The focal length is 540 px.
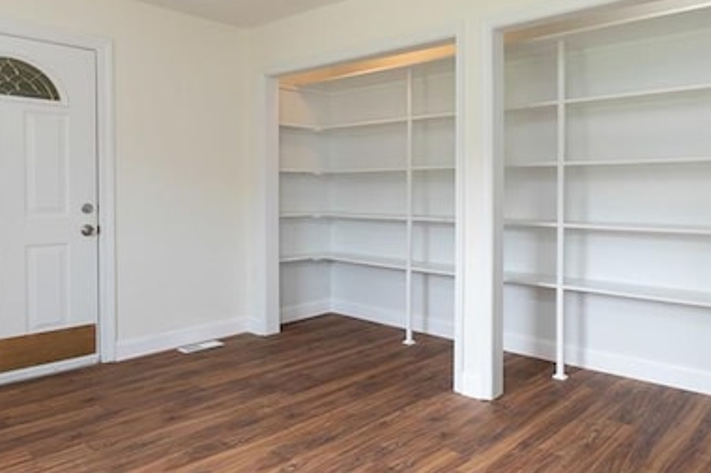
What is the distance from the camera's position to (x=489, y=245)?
2974 mm

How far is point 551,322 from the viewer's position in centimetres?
374

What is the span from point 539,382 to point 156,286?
2.85 metres

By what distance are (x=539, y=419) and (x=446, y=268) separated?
164 cm

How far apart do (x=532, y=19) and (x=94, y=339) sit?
3546 millimetres

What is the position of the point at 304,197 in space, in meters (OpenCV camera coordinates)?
(-0.45, -0.39, 5.31)

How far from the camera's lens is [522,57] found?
3696 millimetres

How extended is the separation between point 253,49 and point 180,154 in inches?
41.1

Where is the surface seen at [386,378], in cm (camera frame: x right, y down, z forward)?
(22, 90, 358)

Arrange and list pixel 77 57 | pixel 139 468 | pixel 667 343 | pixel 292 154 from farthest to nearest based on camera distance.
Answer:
pixel 292 154
pixel 77 57
pixel 667 343
pixel 139 468

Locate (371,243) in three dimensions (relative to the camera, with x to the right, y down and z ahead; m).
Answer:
(0.18, 0.06, 5.15)

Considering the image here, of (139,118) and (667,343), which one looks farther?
(139,118)

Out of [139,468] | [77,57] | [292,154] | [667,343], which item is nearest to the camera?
[139,468]

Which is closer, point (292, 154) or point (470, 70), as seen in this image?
point (470, 70)

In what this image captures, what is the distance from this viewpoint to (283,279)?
17.0 feet

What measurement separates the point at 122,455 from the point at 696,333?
10.2 ft

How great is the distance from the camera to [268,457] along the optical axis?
264cm

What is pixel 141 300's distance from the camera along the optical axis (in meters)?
4.30

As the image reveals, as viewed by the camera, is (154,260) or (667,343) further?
(154,260)

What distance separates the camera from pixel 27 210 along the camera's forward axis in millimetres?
3782

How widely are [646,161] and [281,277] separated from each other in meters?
3.35

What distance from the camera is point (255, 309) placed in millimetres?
4802

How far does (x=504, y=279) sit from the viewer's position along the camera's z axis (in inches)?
132
